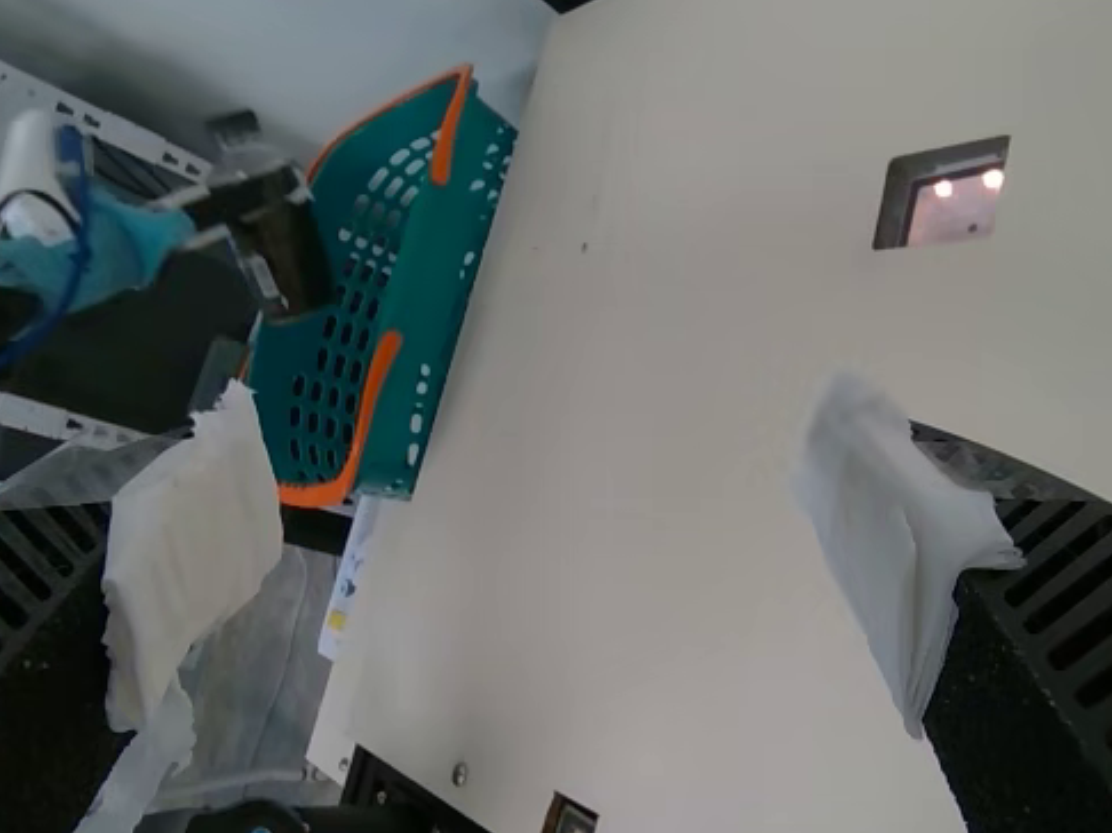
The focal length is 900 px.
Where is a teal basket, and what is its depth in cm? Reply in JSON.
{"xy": [346, 376], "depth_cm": 90.6}
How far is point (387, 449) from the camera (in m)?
0.684
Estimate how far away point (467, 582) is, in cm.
61.8
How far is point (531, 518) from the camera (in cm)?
58.7
